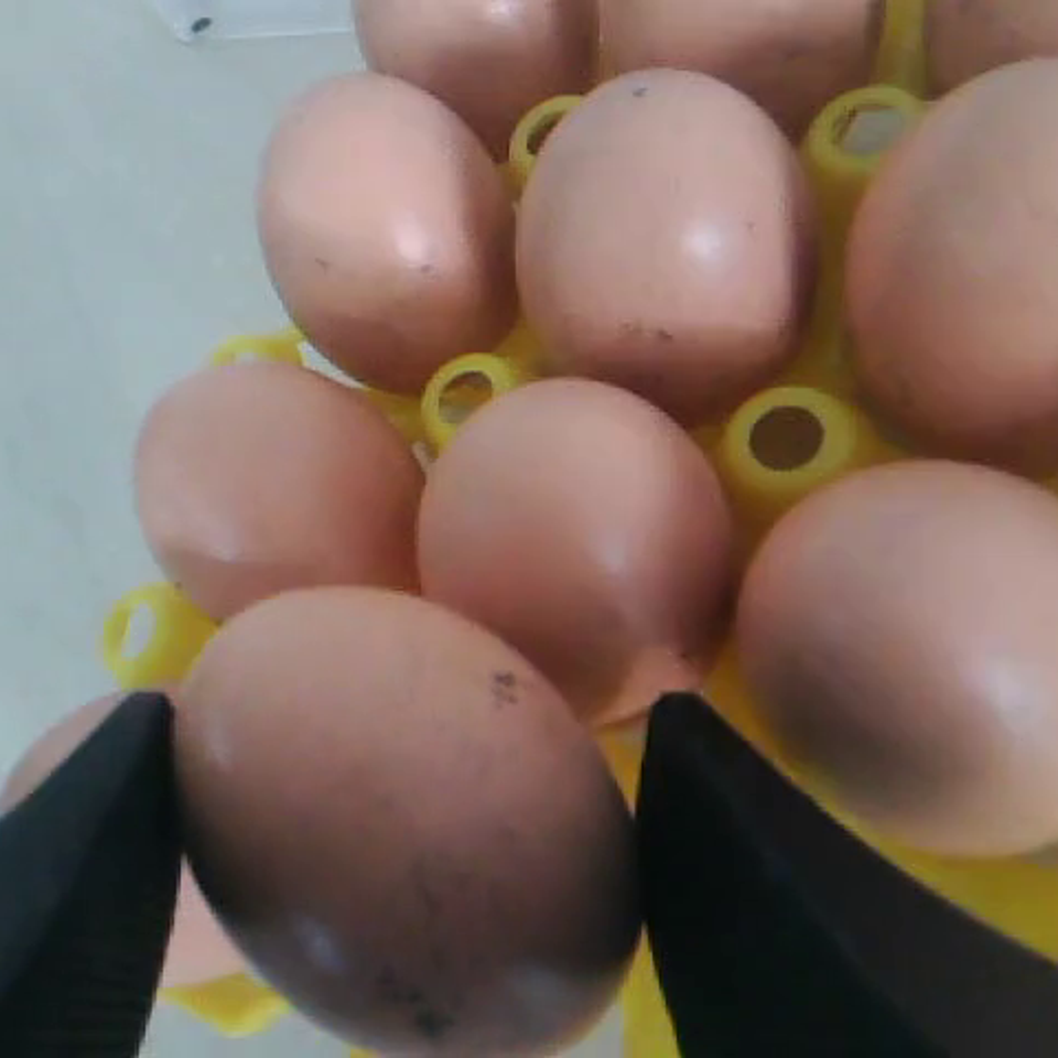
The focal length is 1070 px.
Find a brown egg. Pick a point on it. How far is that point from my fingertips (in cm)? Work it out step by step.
Where the fingertips would meet: at (415, 800), depth: about 12.0 cm
Brown egg: at (411, 827), depth: about 9.5 cm
Forward = object depth - fingertip depth = 9.5 - 12.0 = -2.5 cm
Right of the fingertips: about 0.0 cm
Down from the fingertips: about -0.4 cm
Straight-line distance = sqrt(forward^2 + right^2 + down^2) = sqrt((-2.5)^2 + 0.0^2 + (-0.4)^2) = 2.5 cm
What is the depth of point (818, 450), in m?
0.14
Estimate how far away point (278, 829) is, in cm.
9.7
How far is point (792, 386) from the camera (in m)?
0.14
